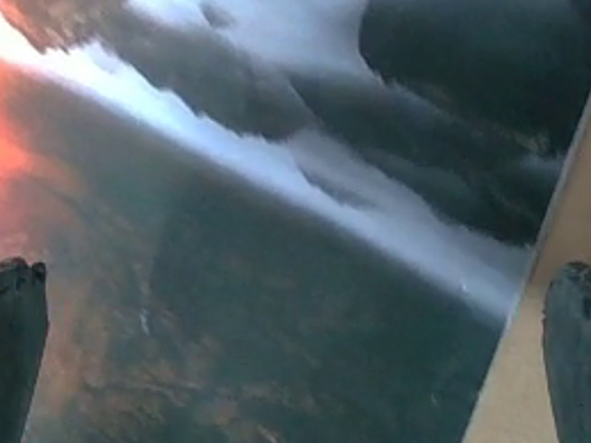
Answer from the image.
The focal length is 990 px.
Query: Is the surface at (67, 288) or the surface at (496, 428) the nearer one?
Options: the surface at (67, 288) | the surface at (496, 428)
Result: the surface at (496, 428)
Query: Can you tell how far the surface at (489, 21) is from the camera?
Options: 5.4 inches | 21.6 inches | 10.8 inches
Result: 5.4 inches
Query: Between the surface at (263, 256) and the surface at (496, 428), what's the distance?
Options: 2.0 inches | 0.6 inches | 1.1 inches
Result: 2.0 inches
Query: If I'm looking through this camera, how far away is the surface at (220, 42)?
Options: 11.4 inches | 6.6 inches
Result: 6.6 inches
